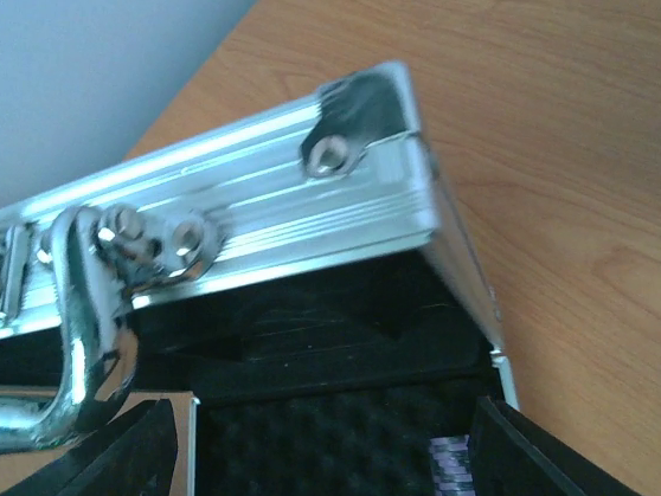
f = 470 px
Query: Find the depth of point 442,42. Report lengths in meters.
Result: It's 0.375 m away.
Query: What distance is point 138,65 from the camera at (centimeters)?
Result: 50.2 cm.
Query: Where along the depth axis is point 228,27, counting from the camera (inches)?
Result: I'd say 21.6 in.
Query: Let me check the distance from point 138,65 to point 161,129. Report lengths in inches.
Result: 3.4 in or so.
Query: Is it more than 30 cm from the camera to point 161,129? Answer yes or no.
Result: Yes.
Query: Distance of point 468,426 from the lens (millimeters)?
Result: Roughly 249 mm from the viewpoint.
